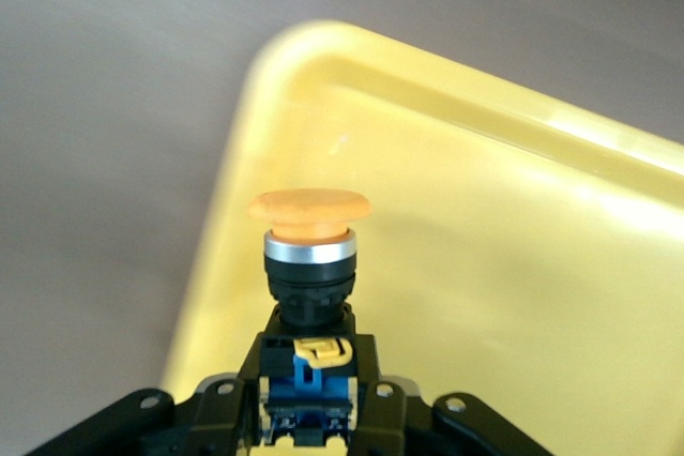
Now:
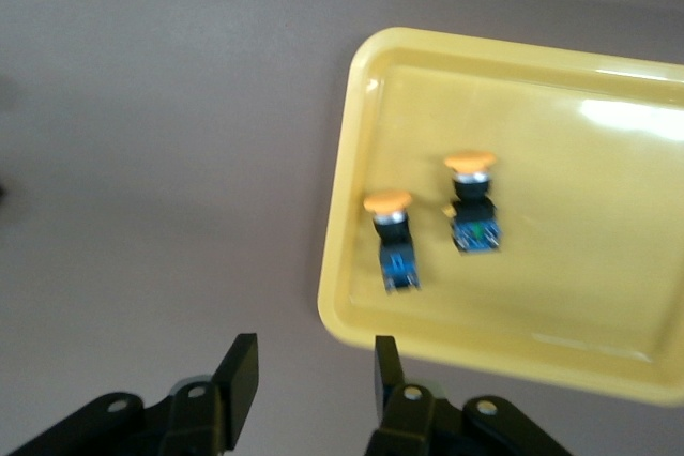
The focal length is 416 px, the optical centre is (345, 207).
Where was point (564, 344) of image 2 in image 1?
out of view
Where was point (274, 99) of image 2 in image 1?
[131, 100]
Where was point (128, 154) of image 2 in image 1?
out of view
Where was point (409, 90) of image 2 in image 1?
[350, 128]
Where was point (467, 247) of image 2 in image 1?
hidden
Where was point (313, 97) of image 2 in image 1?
[195, 110]
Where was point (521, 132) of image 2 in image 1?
[505, 220]
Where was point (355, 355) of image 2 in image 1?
out of view
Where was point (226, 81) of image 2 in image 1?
[51, 56]
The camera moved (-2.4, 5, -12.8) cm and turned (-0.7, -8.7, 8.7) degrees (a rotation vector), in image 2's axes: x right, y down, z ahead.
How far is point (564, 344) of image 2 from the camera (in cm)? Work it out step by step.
Same point in image 1: out of view, so can't triangulate
Depth ~ 37.5 cm
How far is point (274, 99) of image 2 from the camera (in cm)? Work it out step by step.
Same point in image 1: (131, 100)
Lens distortion: small
With the camera's turn undone = (131, 100) rotated by (0.7, 8.7, -8.7) degrees = (192, 129)
Shift in x = 192 - 274 = -82 px
Pixels from centre = 192 - 345 = -153 px
Depth = (focal length * move right - pixels from centre * move ahead) / shift = (416 * (-2.4) - (-153) * (-12.8)) / (-82) = (-998.4 - 1958.4) / (-82) = -2956.8 / (-82) = 36.1 cm
